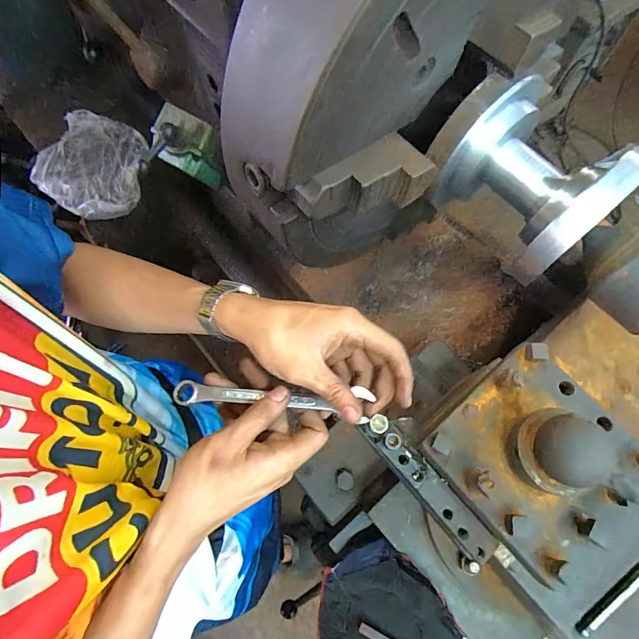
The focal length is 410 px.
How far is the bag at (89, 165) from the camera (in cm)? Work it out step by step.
Edge pixels: (40, 151), (139, 200)
True size across the line of sight: about 21.7 cm
Apparent size = sqrt((139 - 40)^2 + (200 - 151)^2) = 110 px
Depth = focal length * true size / apparent size = 410 * 21.7 / 110 = 80.9 cm
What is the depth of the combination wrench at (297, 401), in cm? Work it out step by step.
Edge pixels: (173, 394), (375, 400)
True size across the line of sight: about 16.2 cm
Apparent size = sqrt((375 - 173)^2 + (400 - 394)^2) = 202 px
Depth = focal length * true size / apparent size = 410 * 16.2 / 202 = 32.9 cm
